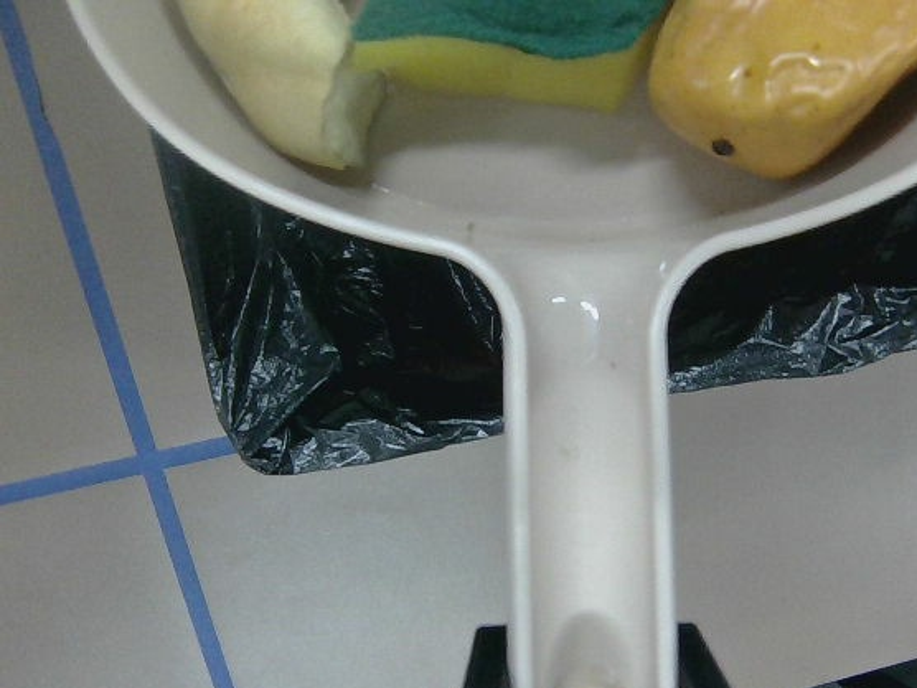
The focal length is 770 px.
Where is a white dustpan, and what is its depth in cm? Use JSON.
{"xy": [587, 479], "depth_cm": 14.6}
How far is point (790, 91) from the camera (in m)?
0.175
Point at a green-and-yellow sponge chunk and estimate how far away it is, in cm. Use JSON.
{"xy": [493, 42], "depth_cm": 18.4}
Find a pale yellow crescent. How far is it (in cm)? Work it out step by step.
Location: (279, 84)
Endpoints: (238, 104), (350, 29)
Apparent size = √((350 - 238)² + (104 - 29)²) = 135 px
Physical size ≈ 3.5 cm
Distance = focal length × physical size / apparent size = 770 × 3.5 / 135 = 20.0 cm
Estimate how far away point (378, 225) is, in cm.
16.0
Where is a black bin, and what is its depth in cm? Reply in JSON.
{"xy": [329, 362], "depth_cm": 29.3}
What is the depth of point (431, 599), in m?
0.426
